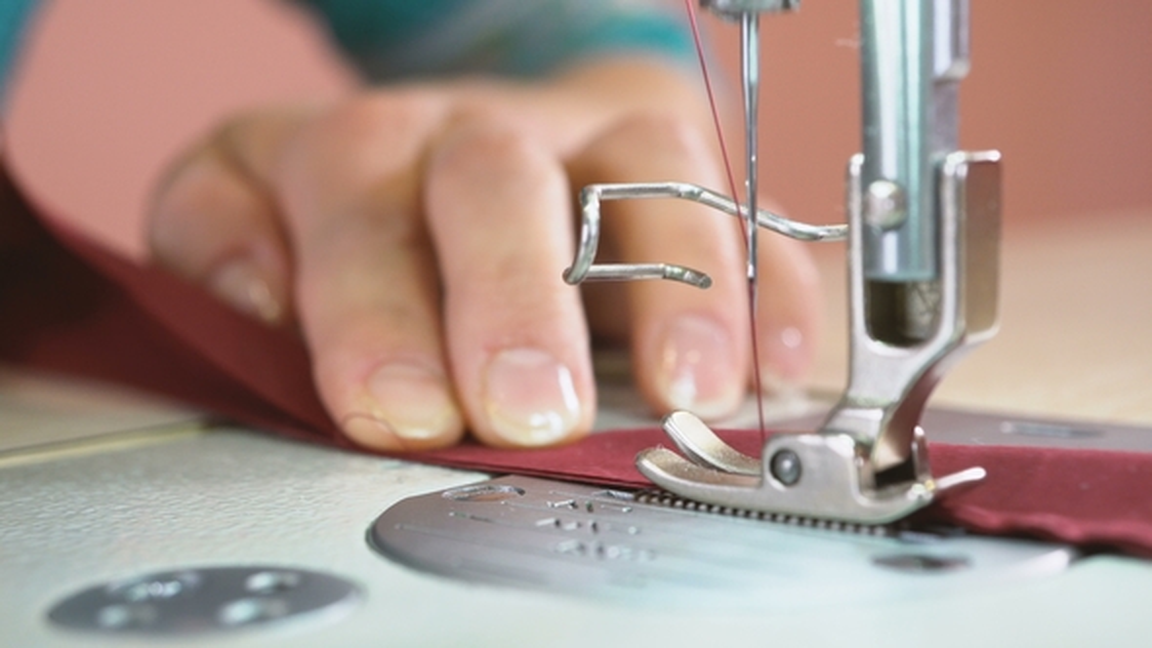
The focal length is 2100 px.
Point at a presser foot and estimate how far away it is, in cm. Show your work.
Position in the image: (793, 475)
Endpoints: (637, 459), (981, 479)
Span in pixels = √((981 − 637)² + (479 − 459)²) = 345 px
Physical span ≈ 3.1 cm
Depth = focal length × physical span ÷ span in pixels = 2100 × 3.1 ÷ 345 = 18.9 cm
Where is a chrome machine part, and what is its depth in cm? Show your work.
Position in the image: (686, 547)
Endpoints: (370, 529), (1067, 565)
Span in pixels = √((1067 − 370)² + (565 − 529)²) = 698 px
Physical span ≈ 6.0 cm
Depth = focal length × physical span ÷ span in pixels = 2100 × 6.0 ÷ 698 = 18.1 cm
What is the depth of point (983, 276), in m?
0.184
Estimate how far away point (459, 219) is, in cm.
25.2
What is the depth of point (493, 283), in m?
0.242
